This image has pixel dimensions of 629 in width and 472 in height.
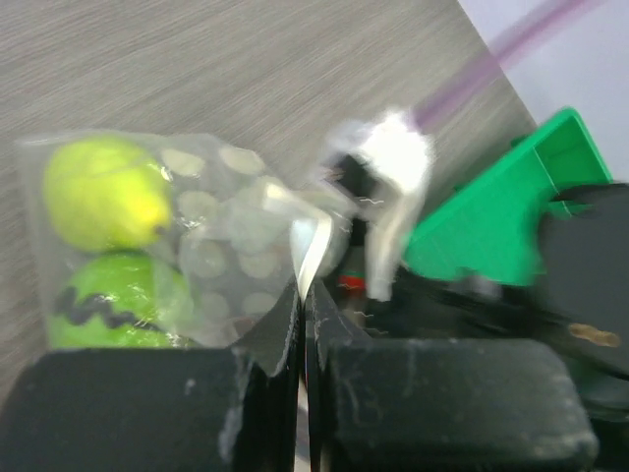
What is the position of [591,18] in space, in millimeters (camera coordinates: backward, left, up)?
(-448, -323, 258)

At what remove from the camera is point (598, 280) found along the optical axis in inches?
4.41

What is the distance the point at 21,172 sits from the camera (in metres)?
0.26

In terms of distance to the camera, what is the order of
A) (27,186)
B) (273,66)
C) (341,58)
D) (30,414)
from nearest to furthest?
(30,414) < (27,186) < (273,66) < (341,58)

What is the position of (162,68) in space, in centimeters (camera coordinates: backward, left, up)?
(-31.0, 12.4, 13.7)

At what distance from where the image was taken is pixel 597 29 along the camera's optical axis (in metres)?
0.45

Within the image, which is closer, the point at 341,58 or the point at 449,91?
the point at 341,58

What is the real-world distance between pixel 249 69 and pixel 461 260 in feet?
0.94

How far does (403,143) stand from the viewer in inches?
6.33

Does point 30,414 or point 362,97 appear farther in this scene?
point 362,97

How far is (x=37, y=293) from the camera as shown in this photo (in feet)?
0.82

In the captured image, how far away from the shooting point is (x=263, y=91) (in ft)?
1.14

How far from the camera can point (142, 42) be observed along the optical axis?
30.6 centimetres

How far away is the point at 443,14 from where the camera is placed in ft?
1.55

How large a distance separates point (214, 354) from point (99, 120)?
30.7 centimetres

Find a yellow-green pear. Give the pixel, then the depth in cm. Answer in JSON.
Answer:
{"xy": [99, 192], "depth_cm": 21.3}

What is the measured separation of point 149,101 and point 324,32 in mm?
192

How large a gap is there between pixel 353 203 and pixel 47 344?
22.4 centimetres
